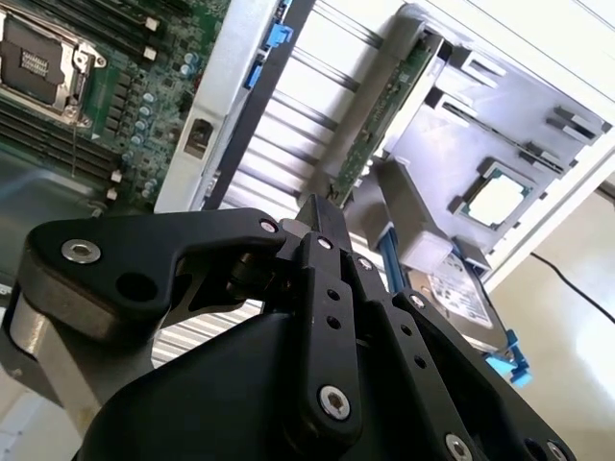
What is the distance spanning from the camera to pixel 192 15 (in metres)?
0.288

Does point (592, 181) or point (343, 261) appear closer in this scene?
point (343, 261)

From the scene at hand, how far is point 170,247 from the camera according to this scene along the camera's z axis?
83 mm

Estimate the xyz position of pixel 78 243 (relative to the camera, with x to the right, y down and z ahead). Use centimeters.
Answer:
(-4.3, 0.3, 7.0)

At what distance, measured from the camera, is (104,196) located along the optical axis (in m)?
0.364

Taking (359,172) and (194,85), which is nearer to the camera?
(359,172)

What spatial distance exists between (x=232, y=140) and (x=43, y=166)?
180mm

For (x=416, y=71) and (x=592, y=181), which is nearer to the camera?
(x=416, y=71)

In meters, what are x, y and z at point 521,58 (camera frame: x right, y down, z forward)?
(0.183, -0.147, 0.321)

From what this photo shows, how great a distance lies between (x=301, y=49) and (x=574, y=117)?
23.8cm

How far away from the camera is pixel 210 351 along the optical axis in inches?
2.71

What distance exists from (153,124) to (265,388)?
1.037 ft

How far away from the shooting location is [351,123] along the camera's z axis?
1.138 ft

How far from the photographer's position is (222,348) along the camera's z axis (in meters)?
0.071

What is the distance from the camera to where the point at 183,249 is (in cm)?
8.4

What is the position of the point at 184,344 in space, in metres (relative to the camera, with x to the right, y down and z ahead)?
(-0.163, 0.154, 0.508)

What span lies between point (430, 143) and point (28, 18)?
345 millimetres

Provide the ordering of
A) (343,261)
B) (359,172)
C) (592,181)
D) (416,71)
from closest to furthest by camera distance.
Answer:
(343,261) → (416,71) → (359,172) → (592,181)

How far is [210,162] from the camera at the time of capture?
0.696 feet

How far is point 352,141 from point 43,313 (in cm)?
31.6

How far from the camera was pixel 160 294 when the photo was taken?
2.76 inches

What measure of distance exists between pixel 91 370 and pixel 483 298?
355 mm

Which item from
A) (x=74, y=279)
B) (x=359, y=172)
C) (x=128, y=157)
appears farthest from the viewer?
(x=128, y=157)
